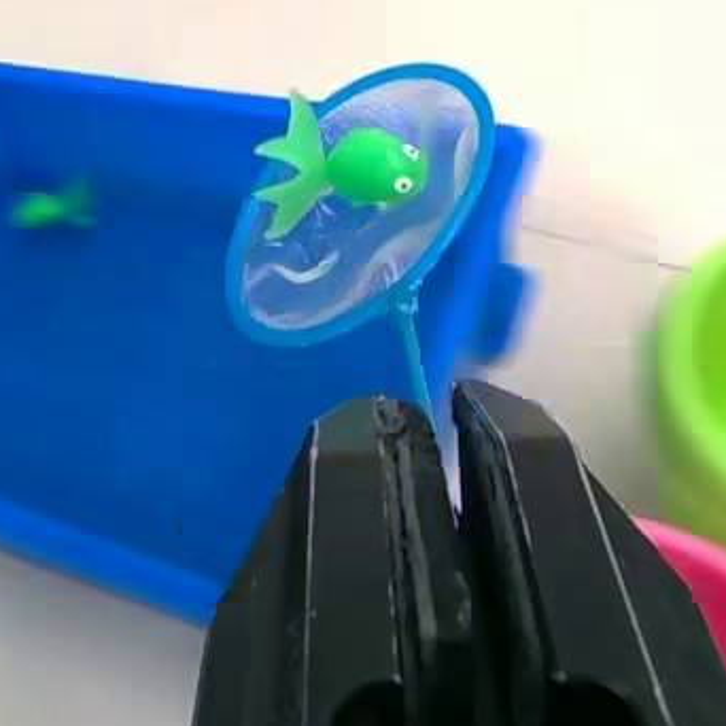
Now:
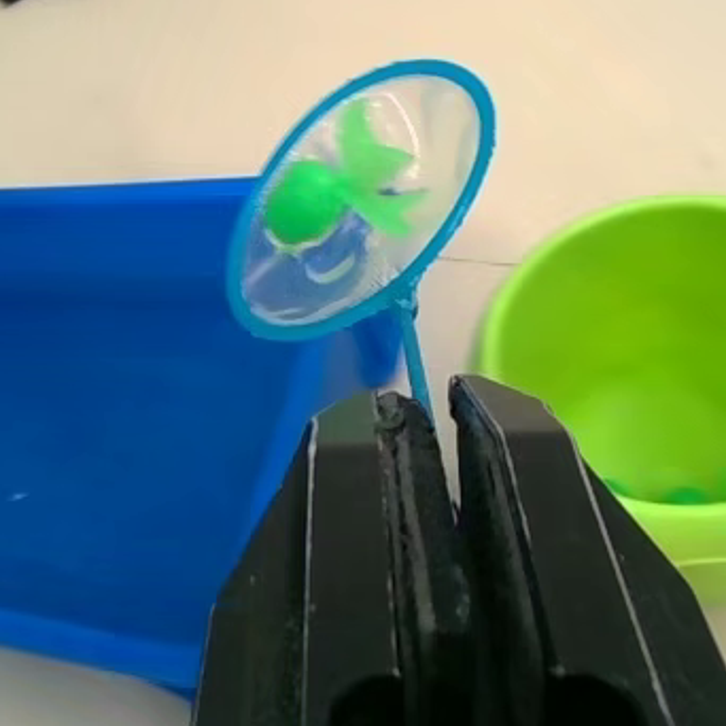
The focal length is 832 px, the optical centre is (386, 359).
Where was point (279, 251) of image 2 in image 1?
moved
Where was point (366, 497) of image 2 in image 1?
on the gripper
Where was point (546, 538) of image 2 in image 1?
on the gripper
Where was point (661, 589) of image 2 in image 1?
on the gripper
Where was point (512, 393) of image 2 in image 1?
on the gripper
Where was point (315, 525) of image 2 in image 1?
on the gripper
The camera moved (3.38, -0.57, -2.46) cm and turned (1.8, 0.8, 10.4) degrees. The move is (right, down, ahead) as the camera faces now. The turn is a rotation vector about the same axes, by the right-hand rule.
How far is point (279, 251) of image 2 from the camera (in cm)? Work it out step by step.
In image 1: it moved, so can't triangulate
Depth by eye ≈ 19.3 cm
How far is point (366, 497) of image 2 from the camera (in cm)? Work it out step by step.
In image 1: it moves with the camera, so can't triangulate
Depth by eye ≈ 6.8 cm
